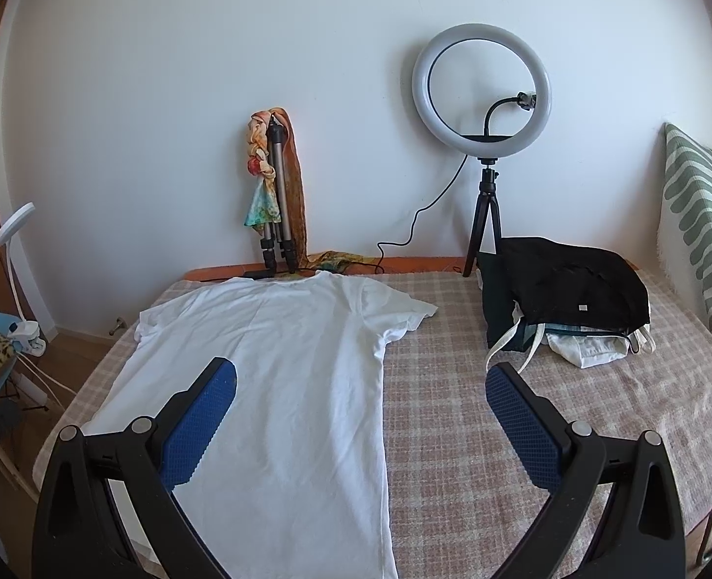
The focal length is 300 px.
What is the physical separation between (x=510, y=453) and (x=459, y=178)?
1.587ft

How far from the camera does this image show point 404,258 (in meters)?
0.63

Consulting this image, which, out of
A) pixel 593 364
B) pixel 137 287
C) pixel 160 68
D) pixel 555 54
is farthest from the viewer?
pixel 137 287

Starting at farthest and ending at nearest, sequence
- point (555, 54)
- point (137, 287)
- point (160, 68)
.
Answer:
point (137, 287)
point (160, 68)
point (555, 54)

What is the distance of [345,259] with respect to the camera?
2.056 ft

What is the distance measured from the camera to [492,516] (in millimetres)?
184

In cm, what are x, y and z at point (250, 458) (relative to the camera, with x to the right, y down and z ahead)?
(-10.5, 16.9, 25.4)

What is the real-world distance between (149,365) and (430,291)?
1.533ft

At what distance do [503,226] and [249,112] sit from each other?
1.884 ft

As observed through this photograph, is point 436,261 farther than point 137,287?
No

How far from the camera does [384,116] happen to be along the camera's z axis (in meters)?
0.49

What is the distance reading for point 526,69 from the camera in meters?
0.40

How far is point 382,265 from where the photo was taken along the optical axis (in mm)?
604

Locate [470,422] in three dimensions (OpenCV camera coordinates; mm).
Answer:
(118, 140, 277)

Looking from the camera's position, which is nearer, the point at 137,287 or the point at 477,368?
the point at 477,368

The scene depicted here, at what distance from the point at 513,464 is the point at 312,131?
23.38 inches

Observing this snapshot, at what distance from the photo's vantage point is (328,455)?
0.841 ft

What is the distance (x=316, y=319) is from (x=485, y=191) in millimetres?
365

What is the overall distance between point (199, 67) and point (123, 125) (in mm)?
264

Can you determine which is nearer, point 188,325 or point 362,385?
point 362,385

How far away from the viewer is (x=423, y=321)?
435 mm

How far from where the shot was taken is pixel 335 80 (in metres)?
0.46

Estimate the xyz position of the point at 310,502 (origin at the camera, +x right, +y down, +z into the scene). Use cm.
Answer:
(-4.0, 18.6, 21.3)
